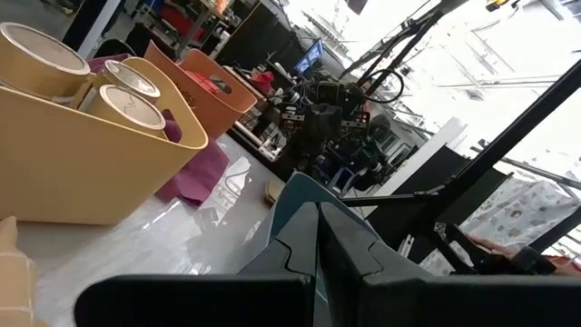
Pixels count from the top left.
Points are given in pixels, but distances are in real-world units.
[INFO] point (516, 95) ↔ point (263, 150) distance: 479.5 centimetres.
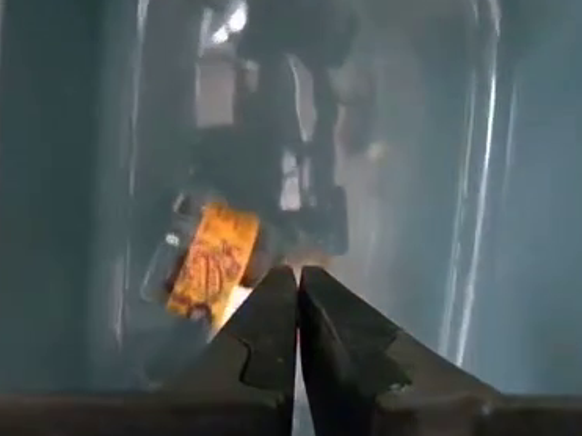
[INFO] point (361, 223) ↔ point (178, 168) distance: 7.6 centimetres.
